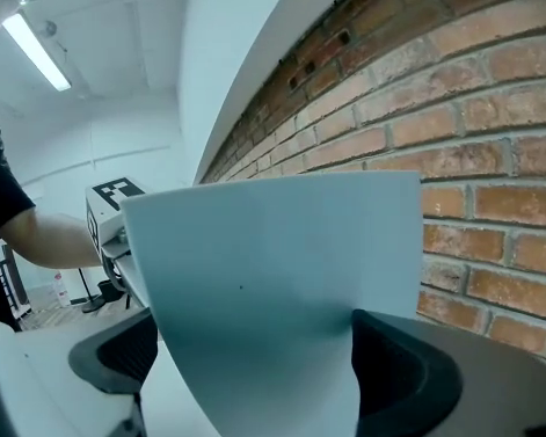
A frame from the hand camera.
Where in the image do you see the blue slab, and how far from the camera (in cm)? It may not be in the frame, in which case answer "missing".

(273,310), 6 cm

